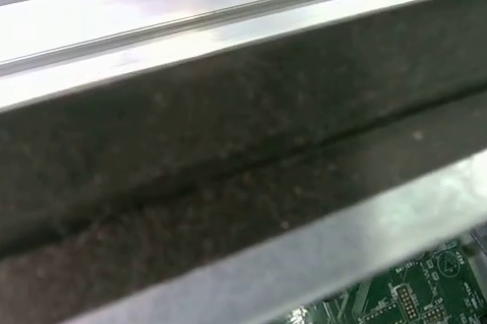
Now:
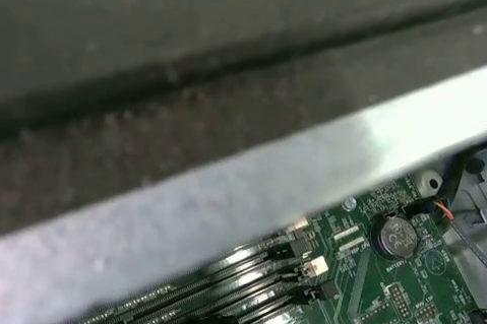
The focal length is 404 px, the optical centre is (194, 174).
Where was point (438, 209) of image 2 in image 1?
hidden
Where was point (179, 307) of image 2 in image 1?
hidden
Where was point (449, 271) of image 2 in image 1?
[463, 274]
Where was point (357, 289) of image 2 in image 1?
[363, 289]
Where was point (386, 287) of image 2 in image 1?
[394, 288]
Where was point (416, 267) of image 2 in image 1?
[427, 269]
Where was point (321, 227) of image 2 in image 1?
hidden
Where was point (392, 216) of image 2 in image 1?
hidden
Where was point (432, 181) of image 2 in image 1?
hidden
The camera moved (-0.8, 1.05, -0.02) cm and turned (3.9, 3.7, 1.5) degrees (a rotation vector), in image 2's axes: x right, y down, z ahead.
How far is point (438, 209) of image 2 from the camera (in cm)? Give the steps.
In image 1: hidden, so can't triangulate
Depth by eye ~ 19.2 cm
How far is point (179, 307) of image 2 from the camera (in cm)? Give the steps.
In image 1: hidden, so can't triangulate
Depth by eye ~ 16.5 cm
